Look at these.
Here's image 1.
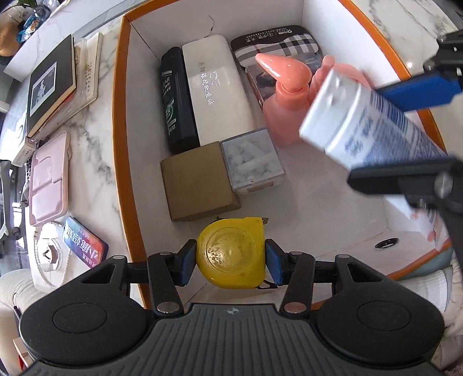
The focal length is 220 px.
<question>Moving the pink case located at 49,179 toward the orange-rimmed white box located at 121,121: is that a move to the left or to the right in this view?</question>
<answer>right</answer>
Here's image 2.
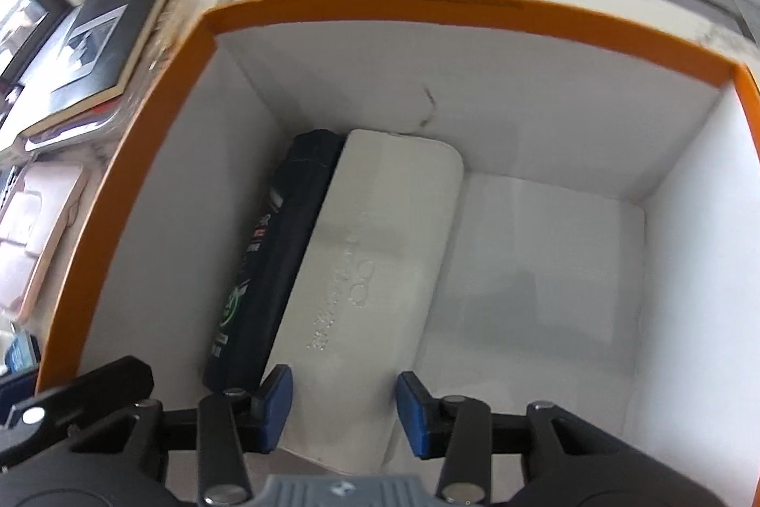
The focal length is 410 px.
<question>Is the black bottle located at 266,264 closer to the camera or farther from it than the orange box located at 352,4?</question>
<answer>farther</answer>
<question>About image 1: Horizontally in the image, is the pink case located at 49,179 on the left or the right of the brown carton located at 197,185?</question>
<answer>left</answer>
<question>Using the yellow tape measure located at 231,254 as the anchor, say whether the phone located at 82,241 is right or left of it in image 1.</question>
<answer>left</answer>
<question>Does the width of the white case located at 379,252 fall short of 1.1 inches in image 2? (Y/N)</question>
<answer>N</answer>
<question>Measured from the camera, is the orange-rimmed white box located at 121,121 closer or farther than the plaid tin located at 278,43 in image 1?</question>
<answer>closer</answer>
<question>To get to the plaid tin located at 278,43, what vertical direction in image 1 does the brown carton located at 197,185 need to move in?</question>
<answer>up</answer>
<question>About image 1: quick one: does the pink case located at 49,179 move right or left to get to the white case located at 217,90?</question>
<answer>right</answer>
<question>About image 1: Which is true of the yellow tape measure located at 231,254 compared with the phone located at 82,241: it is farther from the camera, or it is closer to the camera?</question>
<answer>closer</answer>
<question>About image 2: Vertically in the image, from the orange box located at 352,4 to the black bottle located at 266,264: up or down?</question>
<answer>down</answer>
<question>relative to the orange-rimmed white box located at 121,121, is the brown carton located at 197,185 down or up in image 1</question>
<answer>down</answer>
